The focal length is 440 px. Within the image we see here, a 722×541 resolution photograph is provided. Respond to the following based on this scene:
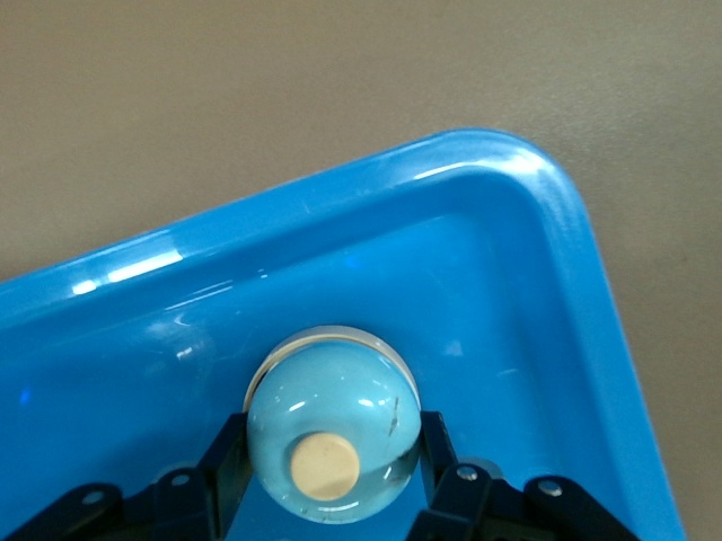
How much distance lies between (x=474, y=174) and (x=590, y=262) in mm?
45

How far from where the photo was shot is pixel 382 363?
139 millimetres

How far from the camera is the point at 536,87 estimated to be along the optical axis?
162 millimetres

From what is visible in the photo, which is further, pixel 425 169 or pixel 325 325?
pixel 325 325

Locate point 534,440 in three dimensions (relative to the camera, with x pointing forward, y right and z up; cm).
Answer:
(16.6, 6.5, -6.4)

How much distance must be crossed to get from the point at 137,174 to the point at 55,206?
3.5 cm

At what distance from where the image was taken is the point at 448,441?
0.434 ft

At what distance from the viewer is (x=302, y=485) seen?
4.83 inches

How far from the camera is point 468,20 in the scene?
0.531 ft

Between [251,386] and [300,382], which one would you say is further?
[251,386]

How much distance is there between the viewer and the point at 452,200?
0.146 meters

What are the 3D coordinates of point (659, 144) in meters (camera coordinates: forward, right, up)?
(0.163, 0.111, 0.048)

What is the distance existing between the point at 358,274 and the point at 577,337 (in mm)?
77

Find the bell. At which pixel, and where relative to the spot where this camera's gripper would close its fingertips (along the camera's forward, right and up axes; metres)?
[332,435], offset (-0.041, 0.002, 0.014)

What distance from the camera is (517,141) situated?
5.14 inches

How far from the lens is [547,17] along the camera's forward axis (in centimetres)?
16.1

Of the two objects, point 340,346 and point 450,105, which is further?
point 450,105

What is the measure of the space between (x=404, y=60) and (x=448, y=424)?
0.139 metres
